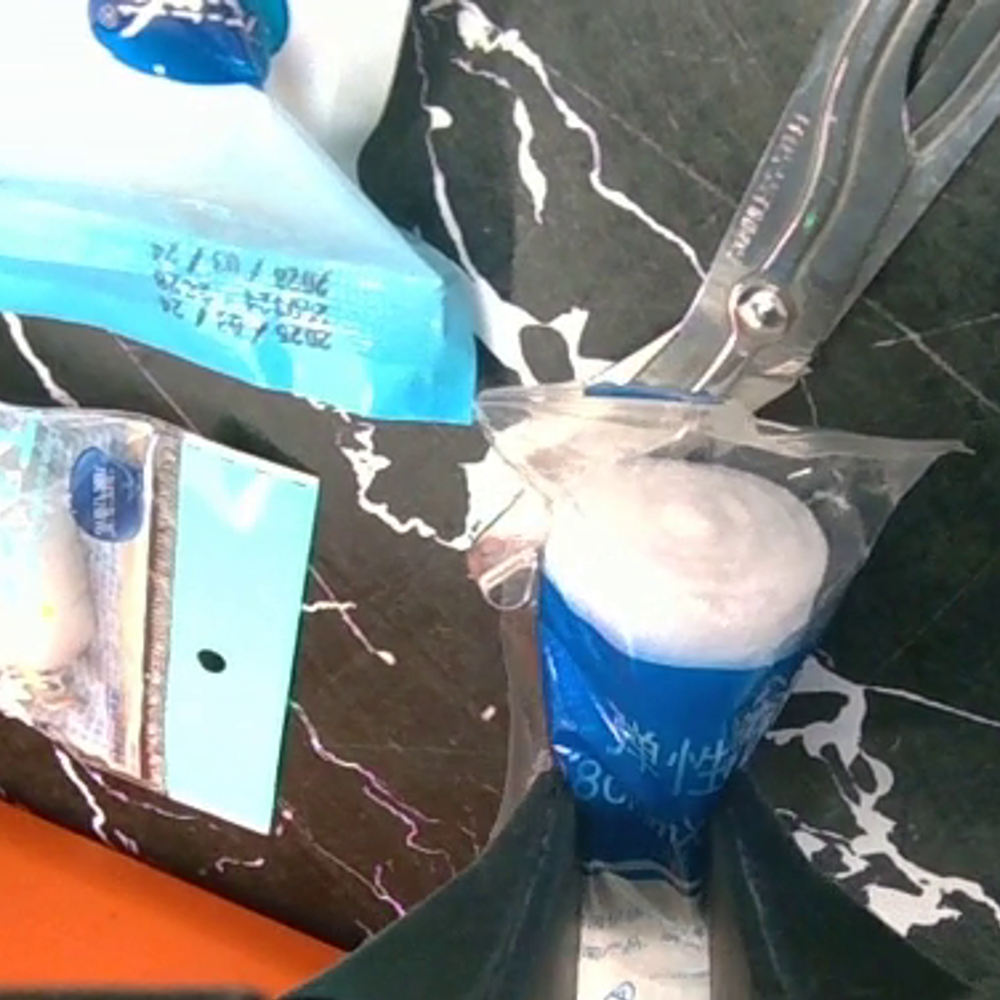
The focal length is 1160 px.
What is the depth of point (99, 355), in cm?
16.2
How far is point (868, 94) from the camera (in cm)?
10.8
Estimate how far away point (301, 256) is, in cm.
12.4
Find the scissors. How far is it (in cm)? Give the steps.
Location: (873, 134)
Edge pixels: (771, 136), (902, 236)
Apparent span = sqrt((902 - 771)^2 + (236 - 136)^2) = 165 px
Real span ≈ 1.6 cm
Depth = focal length * real span / apparent span = 1160 * 1.6 / 165 = 11.2 cm
